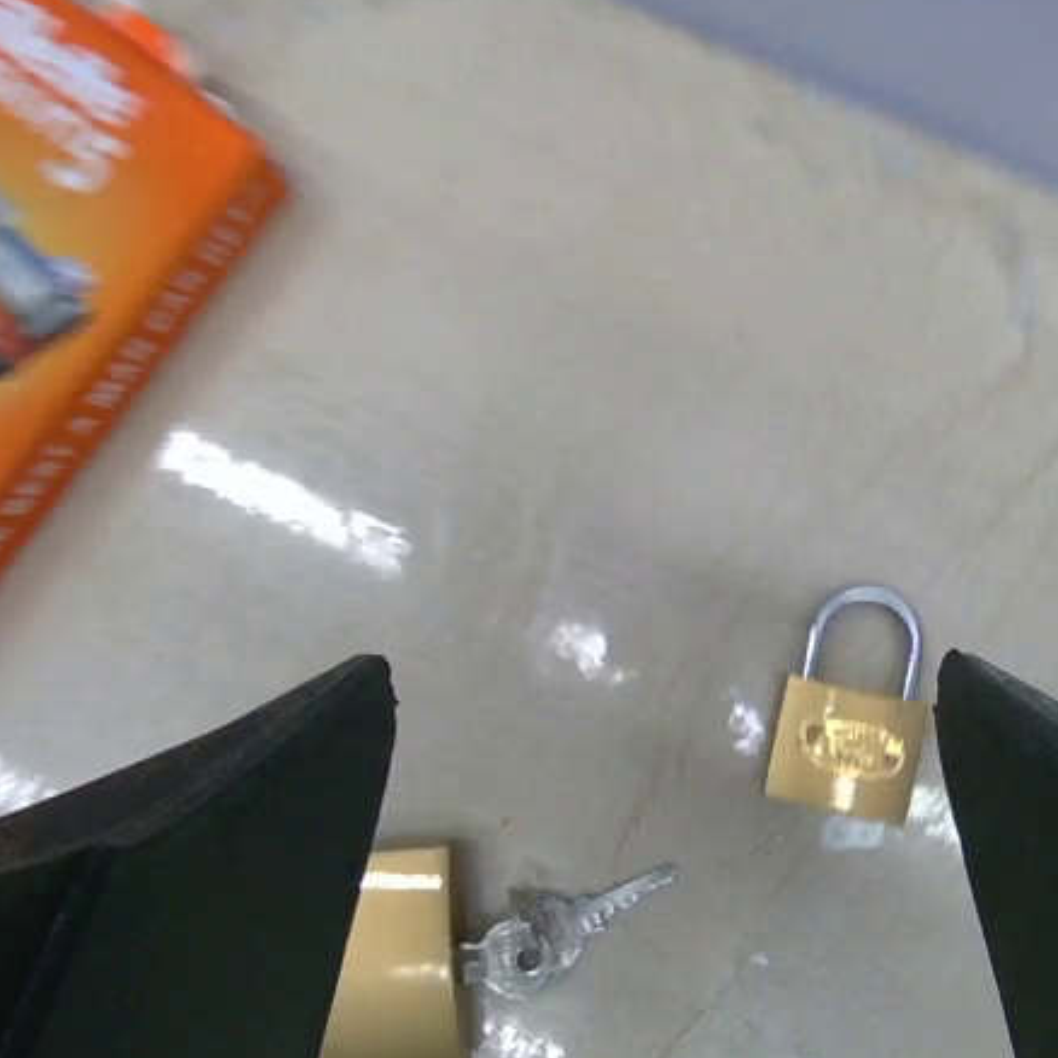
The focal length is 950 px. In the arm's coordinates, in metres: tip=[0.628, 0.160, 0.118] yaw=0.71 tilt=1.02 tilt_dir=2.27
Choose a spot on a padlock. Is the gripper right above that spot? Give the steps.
Padlock: at (849, 745)
Going straight down, the gripper lands at: (659, 684)
Gap right in the image ≈ 0.048 m
Gap up in the image ≈ -0.015 m
Image right, in the arm's axes = (cos(yaw), sin(yaw)) = (cos(0.71), sin(0.71)) = (0.758, 0.652)
Image up, in the arm's axes = (-sin(yaw), cos(yaw)) = (-0.652, 0.758)
Move = gap right × image right + gap up × image up = 0.048 × (0.758, 0.652) + (-0.015) × (-0.652, 0.758) = (0.046, 0.020) m
New position = tip + move = (0.628, 0.160) + (0.046, 0.020) = (0.674, 0.180) m
Length of the move = √(0.046² + 0.020²) = 0.050 m
Lined up (within 0.02 m)? 0.050 ≥ 0.02, so no
